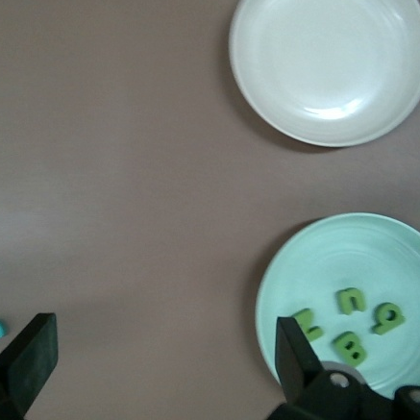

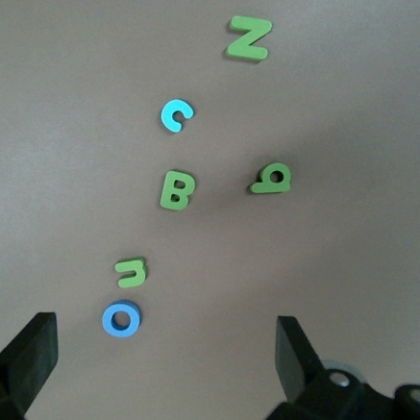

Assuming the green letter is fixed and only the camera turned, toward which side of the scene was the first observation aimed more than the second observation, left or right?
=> left
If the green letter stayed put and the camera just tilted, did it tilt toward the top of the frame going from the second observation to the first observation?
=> yes
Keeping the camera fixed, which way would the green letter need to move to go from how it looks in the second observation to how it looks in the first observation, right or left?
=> right
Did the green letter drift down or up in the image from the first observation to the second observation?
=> up
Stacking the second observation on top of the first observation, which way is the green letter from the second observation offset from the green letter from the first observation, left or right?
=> left
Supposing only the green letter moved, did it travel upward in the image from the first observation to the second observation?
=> yes
